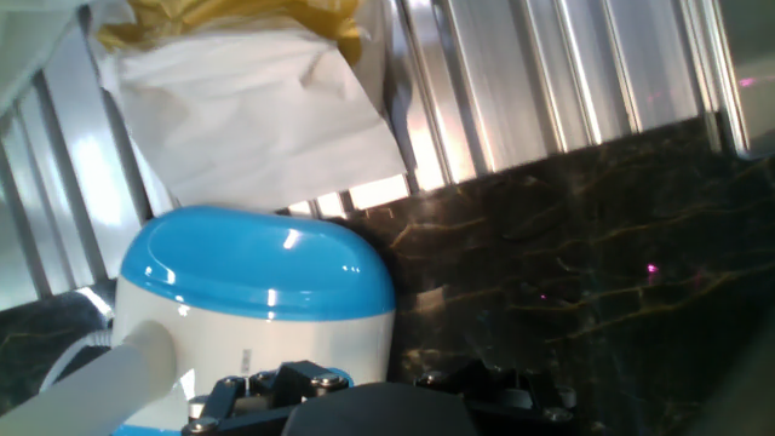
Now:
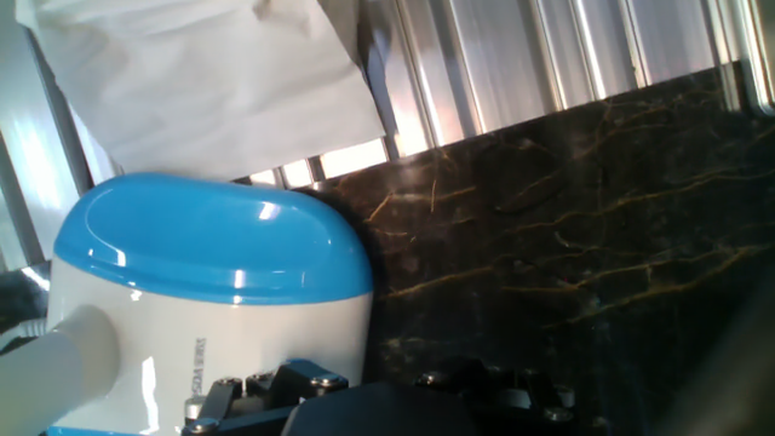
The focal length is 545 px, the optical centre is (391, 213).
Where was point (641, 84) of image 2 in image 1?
[633, 128]
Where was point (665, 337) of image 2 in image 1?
[655, 352]
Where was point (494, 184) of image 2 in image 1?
[502, 216]
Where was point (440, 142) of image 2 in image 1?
[454, 178]
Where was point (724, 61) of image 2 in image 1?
[707, 109]
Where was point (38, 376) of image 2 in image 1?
[115, 382]
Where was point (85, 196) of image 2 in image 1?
[146, 226]
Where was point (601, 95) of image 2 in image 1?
[597, 139]
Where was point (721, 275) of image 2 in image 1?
[704, 298]
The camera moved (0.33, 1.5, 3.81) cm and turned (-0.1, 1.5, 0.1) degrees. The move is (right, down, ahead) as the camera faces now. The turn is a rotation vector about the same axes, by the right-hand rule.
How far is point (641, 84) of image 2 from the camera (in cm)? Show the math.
In image 1: (633, 128)
Lens distortion: small
Corrected for the turn = (633, 128) rotated by (0.1, -1.5, -0.1) degrees = (616, 128)
Parallax in y = 128 - 84 = 44 px
Pixels from centre = 128 - 213 = -85 px
Depth = (focal length * move down - pixels from centre * move ahead) / parallax = (545 * 1.5 - (-85) * 3.81) / 44 = (817.5 - (-323.85)) / 44 = 1141.35 / 44 = 25.9 cm
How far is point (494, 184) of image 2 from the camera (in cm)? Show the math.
In image 1: (502, 216)
Lens distortion: small
Corrected for the turn = (502, 216) rotated by (0.1, -1.5, -0.1) degrees = (487, 215)
Parallax in y = 215 - 184 = 31 px
Pixels from centre = 215 - 213 = 2 px
Depth = (focal length * move down - pixels from centre * move ahead) / parallax = (545 * 1.5 - 2 * 3.81) / 31 = (817.5 - 7.62) / 31 = 809.88 / 31 = 26.1 cm
